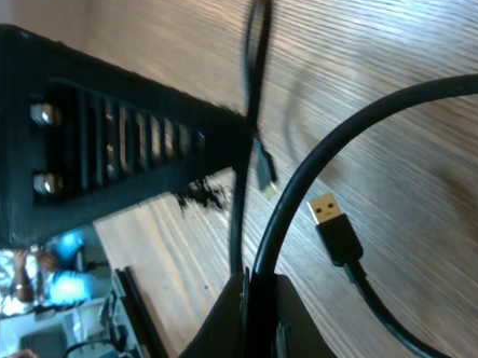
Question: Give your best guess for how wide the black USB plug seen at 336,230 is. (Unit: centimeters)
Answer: 1.1

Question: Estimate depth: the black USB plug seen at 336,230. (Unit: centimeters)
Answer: 12.0

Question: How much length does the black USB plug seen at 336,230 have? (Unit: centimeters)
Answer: 2.5

